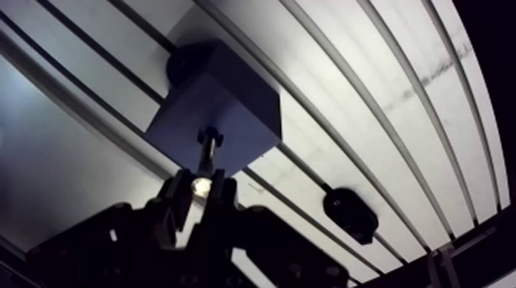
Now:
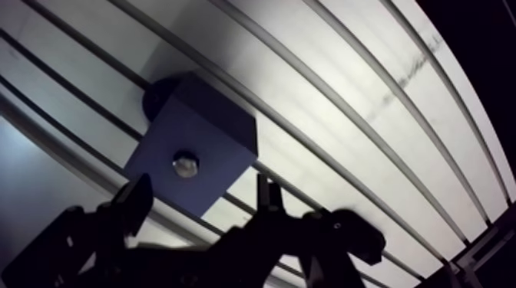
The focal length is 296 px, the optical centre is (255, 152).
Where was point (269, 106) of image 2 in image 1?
[292, 82]
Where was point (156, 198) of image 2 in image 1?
[164, 156]
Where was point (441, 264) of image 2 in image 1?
[424, 252]
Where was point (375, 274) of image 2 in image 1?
[363, 253]
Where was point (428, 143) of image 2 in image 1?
[436, 141]
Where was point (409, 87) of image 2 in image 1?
[430, 87]
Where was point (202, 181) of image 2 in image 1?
[220, 154]
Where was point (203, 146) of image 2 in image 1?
[227, 121]
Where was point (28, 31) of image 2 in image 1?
out of view
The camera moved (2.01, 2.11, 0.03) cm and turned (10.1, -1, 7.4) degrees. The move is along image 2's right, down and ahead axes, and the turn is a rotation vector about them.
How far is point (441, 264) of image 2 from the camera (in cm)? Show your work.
In image 1: (424, 252)
Lens distortion: too large to triangulate
Depth by eye ≈ 39.7 cm
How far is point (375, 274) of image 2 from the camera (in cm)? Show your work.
In image 1: (363, 253)
Lens distortion: too large to triangulate
Depth by eye ≈ 39.2 cm
